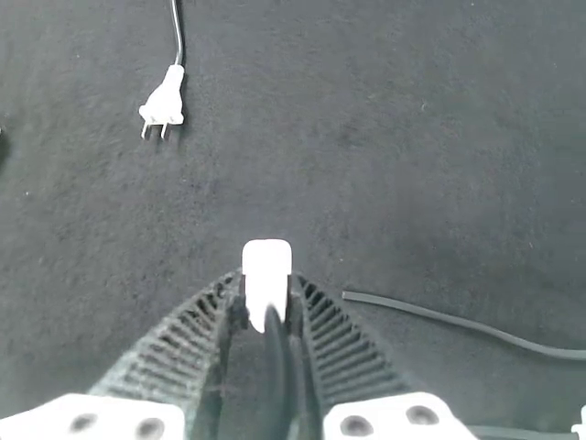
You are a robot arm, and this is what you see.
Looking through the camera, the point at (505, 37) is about 9.7in away.
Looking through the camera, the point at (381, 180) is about 9.2in away.
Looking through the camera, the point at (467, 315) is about 8.7in away.
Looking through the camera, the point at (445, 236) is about 9.0in away.
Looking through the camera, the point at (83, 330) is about 8.9in away.
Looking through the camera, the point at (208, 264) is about 9.0in away.
